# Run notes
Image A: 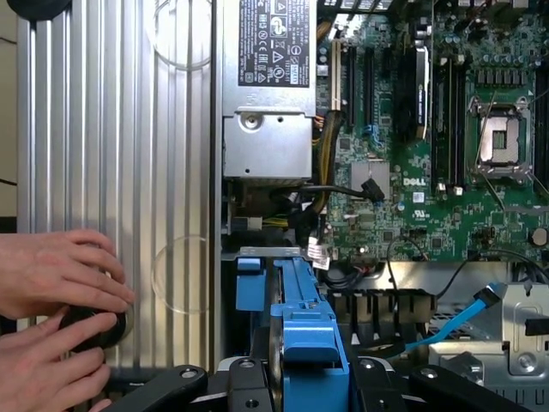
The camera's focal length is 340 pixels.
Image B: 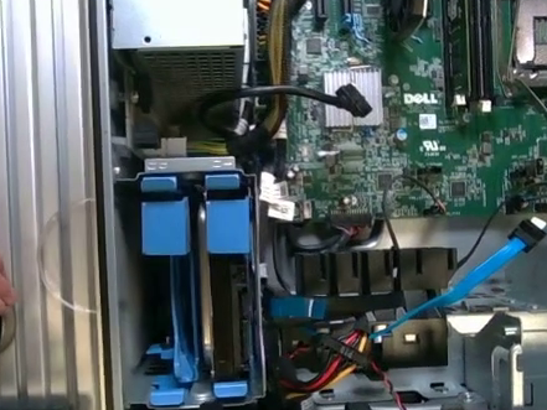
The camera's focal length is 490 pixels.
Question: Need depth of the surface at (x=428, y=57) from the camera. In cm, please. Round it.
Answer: 40 cm

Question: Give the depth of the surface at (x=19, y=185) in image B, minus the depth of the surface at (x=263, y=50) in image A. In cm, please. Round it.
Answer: 15 cm

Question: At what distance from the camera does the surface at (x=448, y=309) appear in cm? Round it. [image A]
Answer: 41 cm

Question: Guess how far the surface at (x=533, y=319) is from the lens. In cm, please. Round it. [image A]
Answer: 29 cm

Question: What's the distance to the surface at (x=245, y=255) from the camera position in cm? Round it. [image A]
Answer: 25 cm

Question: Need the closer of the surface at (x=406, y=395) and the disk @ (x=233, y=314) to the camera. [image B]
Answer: the disk @ (x=233, y=314)

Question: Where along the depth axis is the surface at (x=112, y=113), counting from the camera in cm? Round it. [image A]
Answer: 40 cm

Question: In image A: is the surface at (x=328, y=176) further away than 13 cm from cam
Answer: yep

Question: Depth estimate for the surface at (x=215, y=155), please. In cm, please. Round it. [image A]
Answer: 23 cm

